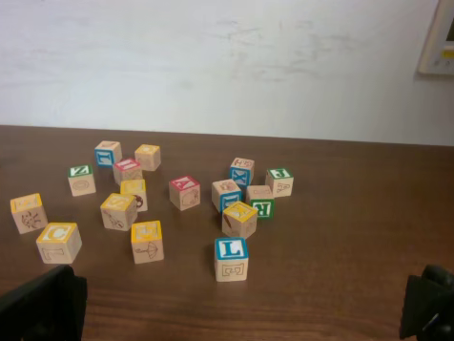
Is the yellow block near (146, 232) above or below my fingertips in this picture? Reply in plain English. In the picture, the yellow block near (146, 232) is above the fingertips.
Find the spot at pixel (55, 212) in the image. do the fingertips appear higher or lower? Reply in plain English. In the image, the fingertips appear lower than the spot at pixel (55, 212).
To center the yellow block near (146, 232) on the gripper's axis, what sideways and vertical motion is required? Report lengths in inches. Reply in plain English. To center the yellow block near (146, 232) on the tool axis, the gripper moves 3.5 inches left and 4.8 inches down.
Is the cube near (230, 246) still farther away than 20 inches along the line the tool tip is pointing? No.
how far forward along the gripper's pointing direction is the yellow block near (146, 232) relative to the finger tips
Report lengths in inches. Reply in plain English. For the fingertips to be even with the yellow block near (146, 232), the arm must advance 7.7 inches.
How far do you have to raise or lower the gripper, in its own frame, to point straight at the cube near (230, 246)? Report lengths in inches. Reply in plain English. For the arm to point straight at the cube near (230, 246), its up/down shift in gripper coordinates is 5.0 inches down.
